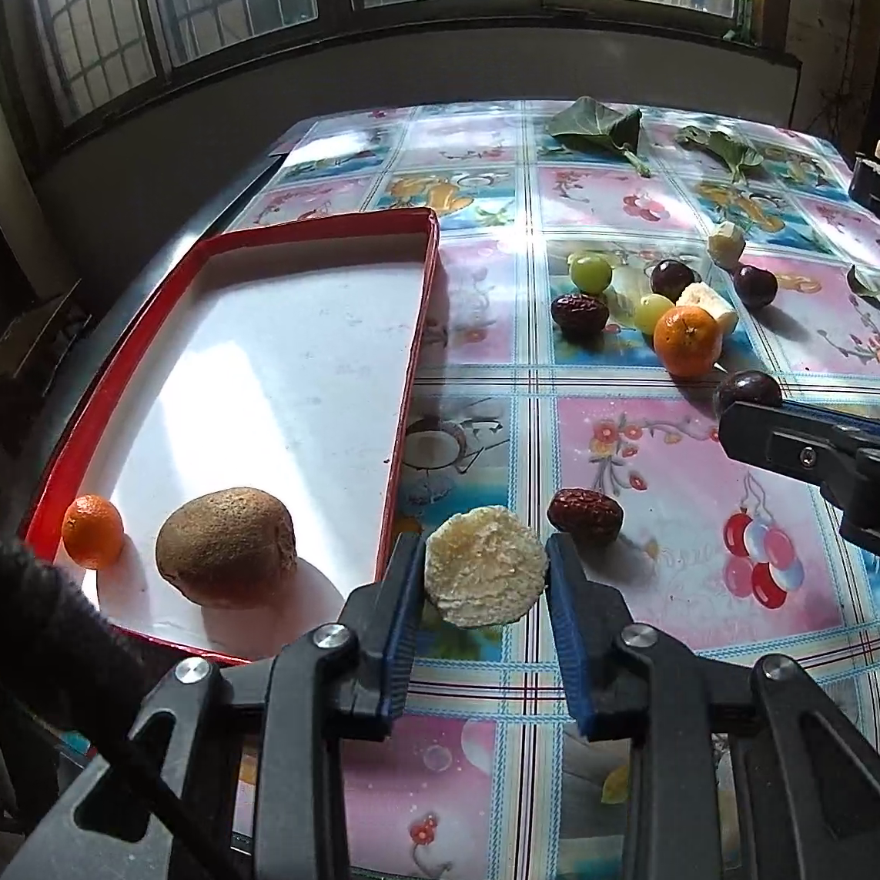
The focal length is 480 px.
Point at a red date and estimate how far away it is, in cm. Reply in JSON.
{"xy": [585, 516], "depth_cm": 17.2}
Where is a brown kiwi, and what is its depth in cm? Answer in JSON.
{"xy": [225, 547], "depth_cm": 14.4}
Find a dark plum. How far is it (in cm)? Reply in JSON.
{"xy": [745, 393], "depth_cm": 14.2}
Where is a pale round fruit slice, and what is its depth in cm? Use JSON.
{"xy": [483, 566], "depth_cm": 10.7}
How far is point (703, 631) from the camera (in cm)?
15.6
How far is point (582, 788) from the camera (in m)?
0.122
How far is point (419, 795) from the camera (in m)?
0.123
